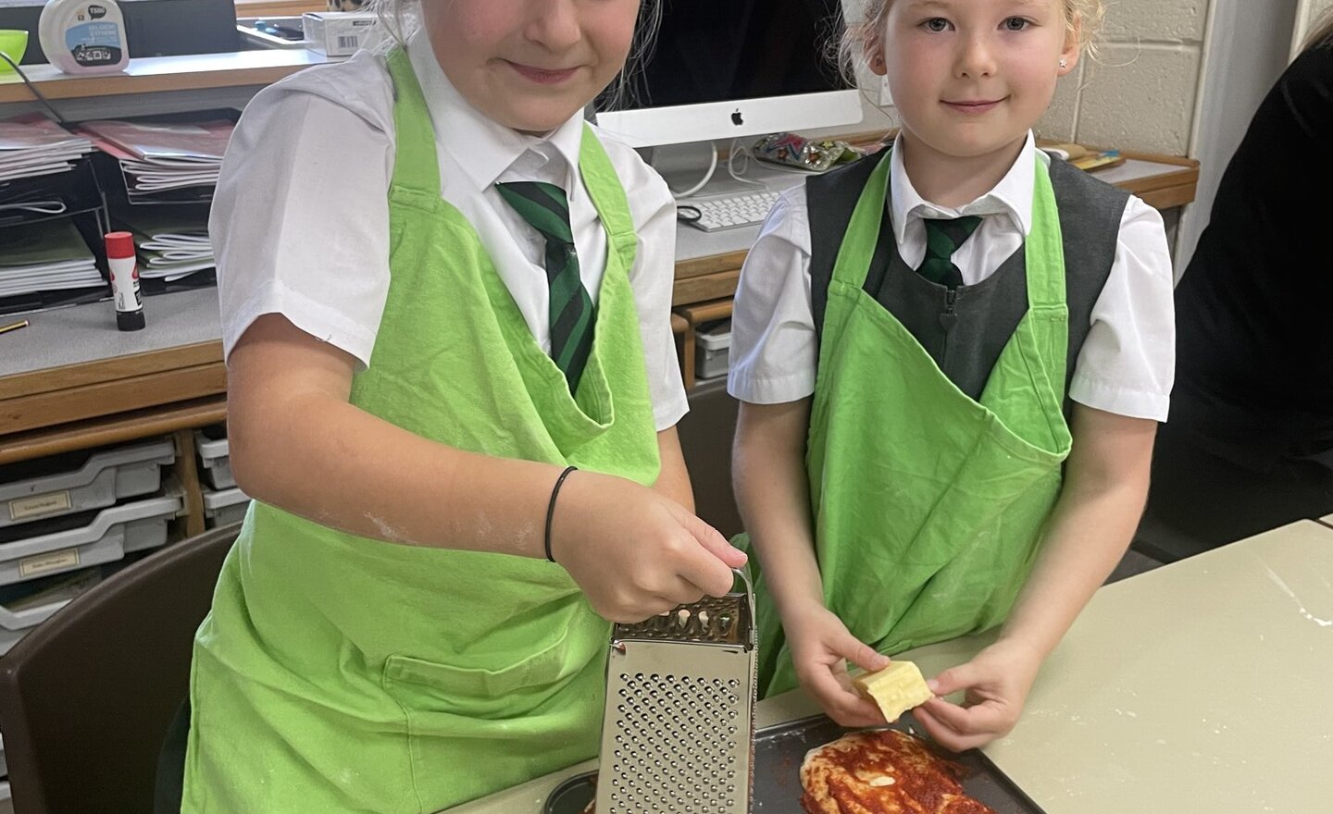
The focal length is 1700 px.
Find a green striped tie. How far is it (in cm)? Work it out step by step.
Location: (557, 272)
Edge pixels: (533, 181), (576, 389)
Apparent span = √((576 − 533)² + (389 − 181)²) = 212 px
Actual span ≈ 13.2 cm
Distance = focal length × actual span ÷ apparent span = 1700 × 13.2 ÷ 212 = 105.8 cm
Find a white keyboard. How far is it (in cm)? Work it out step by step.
Location: (730, 211)
Edge pixels: (685, 221), (776, 200)
Apparent span = √((776 − 685)² + (221 − 200)²) = 93 px
Actual span ≈ 11.0 cm
Distance = focal length × actual span ÷ apparent span = 1700 × 11.0 ÷ 93 = 201.1 cm
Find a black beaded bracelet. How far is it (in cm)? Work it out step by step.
Location: (554, 507)
Edge pixels: (547, 561), (566, 466)
Apparent span = √((566 − 547)² + (561 − 466)²) = 97 px
Actual span ≈ 5.1 cm
Distance = focal length × actual span ÷ apparent span = 1700 × 5.1 ÷ 97 = 89.4 cm
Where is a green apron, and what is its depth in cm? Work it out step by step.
Location: (927, 457)
Edge pixels: (883, 649), (1039, 161)
Apparent span = √((1039 − 883)² + (649 − 161)²) = 512 px
Actual span ≈ 36.3 cm
Distance = focal length × actual span ÷ apparent span = 1700 × 36.3 ÷ 512 = 120.5 cm
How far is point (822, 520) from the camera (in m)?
1.23
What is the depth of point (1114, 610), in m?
1.20
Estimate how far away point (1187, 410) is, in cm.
174.3
